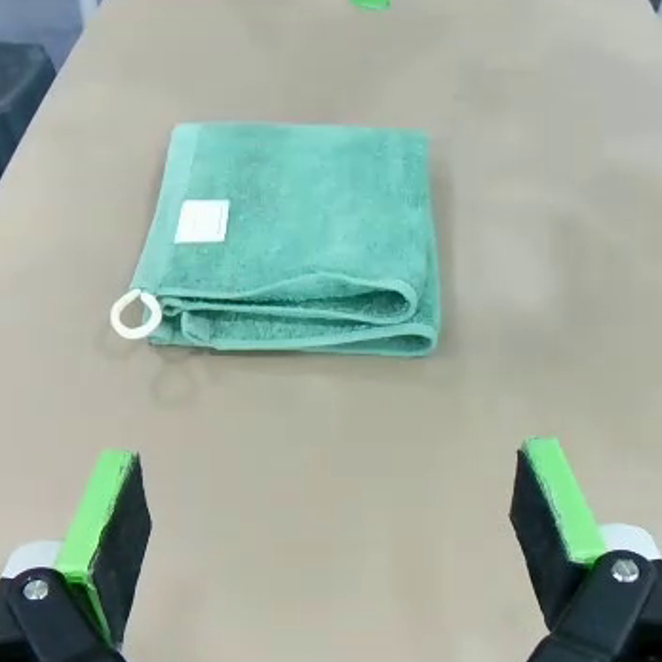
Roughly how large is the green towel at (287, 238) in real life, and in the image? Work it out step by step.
Physical size ≈ 18.2 cm
Opposite edges: (148, 234), (435, 243)
Size in pixels = √((435 - 148)² + (243 - 234)²) = 287 px
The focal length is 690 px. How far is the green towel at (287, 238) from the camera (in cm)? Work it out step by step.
Distance from the camera = focal length × physical size / size in pixels = 690 × 18.2 / 287 = 43.8 cm
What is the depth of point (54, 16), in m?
2.192
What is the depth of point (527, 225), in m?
0.475
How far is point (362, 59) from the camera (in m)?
0.583
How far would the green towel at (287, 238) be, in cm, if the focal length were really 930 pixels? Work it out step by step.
Distance from the camera = focal length × physical size / size in pixels = 930 × 18.2 / 287 = 59.0 cm
